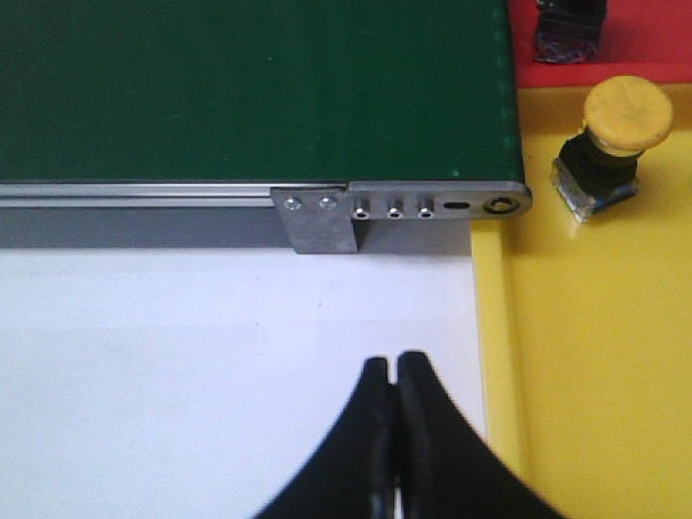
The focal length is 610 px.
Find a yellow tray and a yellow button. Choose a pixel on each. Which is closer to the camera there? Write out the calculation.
Yellow tray: at (636, 325), depth ≈ 30.3 cm
Yellow button: at (627, 113), depth ≈ 26.5 cm
Comparison: 26.5 < 30.3
Answer: yellow button
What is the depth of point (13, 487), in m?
0.283
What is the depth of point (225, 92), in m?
0.288
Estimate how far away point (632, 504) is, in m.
0.268
